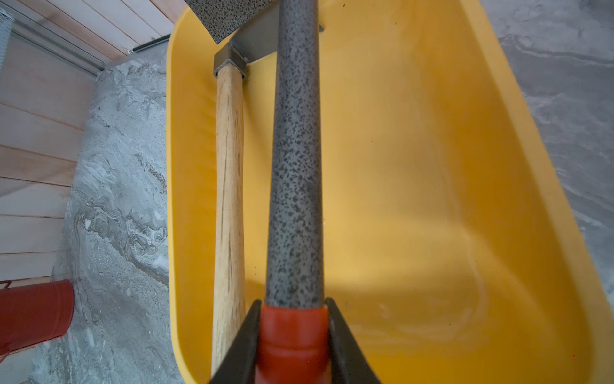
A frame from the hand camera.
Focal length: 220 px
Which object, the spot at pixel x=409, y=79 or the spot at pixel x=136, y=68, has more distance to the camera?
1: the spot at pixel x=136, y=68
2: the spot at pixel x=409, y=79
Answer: 1
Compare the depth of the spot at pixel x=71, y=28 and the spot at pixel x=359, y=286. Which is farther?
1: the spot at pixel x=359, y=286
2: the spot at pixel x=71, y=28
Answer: 2
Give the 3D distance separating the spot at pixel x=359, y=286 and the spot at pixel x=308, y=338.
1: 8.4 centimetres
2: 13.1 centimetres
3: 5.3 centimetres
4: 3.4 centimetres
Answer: 2
